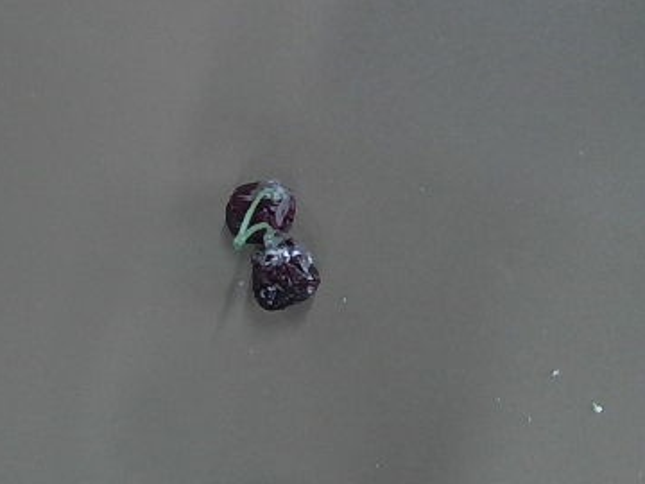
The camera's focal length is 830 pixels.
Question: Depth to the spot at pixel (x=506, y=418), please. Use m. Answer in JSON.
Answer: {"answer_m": 0.326}

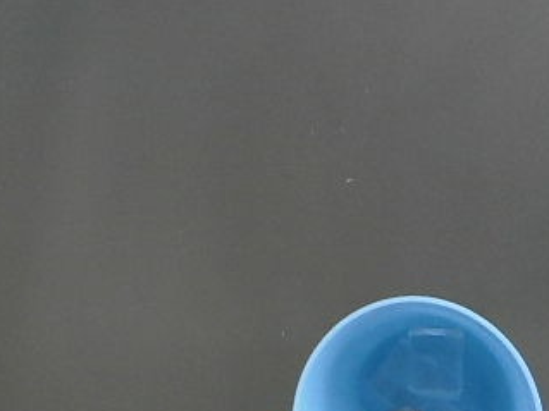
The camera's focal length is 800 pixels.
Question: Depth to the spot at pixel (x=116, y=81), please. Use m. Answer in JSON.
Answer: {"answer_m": 0.374}

